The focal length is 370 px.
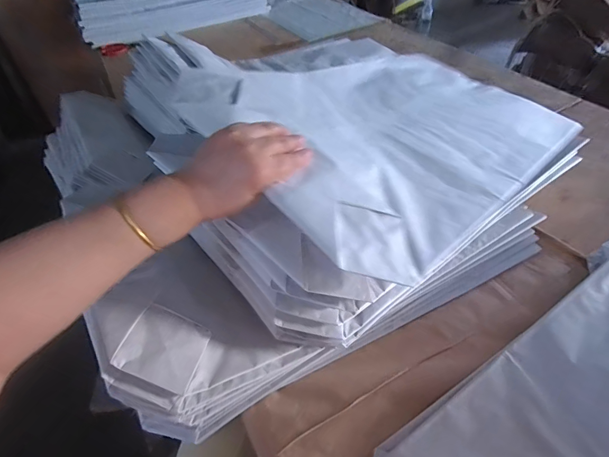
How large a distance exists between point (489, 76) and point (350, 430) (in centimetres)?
100.3

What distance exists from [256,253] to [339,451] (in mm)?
248

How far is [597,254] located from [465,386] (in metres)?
0.319

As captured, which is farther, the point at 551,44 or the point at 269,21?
the point at 551,44

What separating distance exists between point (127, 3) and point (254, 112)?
4.433 ft

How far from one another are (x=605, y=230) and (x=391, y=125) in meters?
0.431

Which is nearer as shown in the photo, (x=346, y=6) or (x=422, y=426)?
(x=422, y=426)

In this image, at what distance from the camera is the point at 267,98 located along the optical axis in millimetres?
452

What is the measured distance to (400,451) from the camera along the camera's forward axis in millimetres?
417

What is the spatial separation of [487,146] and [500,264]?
0.601 feet

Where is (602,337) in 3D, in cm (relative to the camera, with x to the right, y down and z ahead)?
(36.6, 13.4, 45.1)

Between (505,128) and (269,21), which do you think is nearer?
(505,128)

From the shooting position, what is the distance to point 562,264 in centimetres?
58.4

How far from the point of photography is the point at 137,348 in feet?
1.220

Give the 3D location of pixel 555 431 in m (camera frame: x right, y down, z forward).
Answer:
(0.278, 0.225, 0.409)

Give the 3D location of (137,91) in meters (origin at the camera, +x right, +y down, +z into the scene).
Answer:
(-0.332, -0.273, 0.741)

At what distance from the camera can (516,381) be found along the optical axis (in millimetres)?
442

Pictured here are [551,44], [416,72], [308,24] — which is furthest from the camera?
[551,44]

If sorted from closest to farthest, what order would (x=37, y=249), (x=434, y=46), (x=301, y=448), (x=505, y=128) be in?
1. (x=37, y=249)
2. (x=301, y=448)
3. (x=505, y=128)
4. (x=434, y=46)

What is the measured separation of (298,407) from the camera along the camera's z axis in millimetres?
460

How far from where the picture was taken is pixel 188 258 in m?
0.471

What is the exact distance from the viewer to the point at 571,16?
194.4 centimetres

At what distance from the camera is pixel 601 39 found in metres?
1.823
